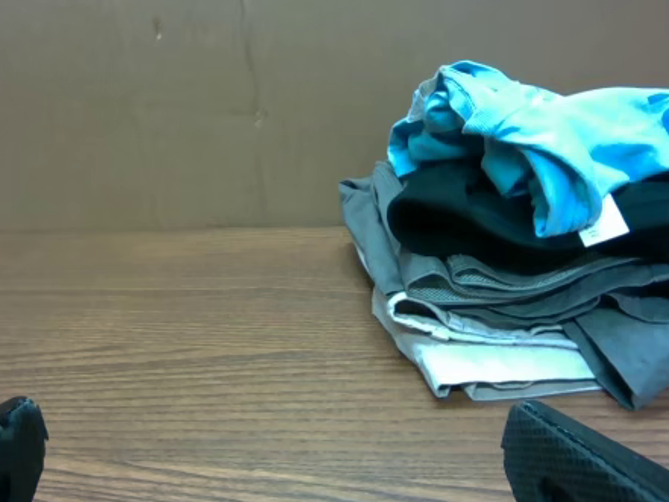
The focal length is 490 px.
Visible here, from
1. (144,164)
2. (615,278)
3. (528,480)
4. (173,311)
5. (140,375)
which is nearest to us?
(528,480)

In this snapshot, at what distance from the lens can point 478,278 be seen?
360 mm

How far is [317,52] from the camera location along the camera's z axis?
1.804ft

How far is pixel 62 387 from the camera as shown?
367 mm

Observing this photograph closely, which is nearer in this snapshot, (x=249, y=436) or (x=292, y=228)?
(x=249, y=436)

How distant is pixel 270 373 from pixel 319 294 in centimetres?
12.1

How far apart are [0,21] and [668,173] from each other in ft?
2.170

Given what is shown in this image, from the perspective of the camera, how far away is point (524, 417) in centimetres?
9.4

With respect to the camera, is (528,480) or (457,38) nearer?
(528,480)

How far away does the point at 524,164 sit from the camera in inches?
13.46

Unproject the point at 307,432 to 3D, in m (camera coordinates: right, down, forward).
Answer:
(-0.019, 0.122, 0.332)

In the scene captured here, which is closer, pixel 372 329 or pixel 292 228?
pixel 372 329

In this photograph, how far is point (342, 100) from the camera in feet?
1.887

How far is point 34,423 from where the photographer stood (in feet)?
0.281

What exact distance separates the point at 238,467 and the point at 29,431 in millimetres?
245

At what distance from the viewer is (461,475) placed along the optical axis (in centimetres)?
30.4

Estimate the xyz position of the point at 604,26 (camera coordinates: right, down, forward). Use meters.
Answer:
(0.280, -0.235, 0.547)

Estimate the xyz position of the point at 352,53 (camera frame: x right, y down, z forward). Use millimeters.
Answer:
(19, -220, 551)

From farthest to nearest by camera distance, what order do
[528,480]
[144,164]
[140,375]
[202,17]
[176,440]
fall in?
[144,164] → [202,17] → [140,375] → [176,440] → [528,480]

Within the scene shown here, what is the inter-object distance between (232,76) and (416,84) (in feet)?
0.689

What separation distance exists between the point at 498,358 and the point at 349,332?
123mm

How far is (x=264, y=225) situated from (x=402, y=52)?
26.7 cm

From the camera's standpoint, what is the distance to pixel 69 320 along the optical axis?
452mm
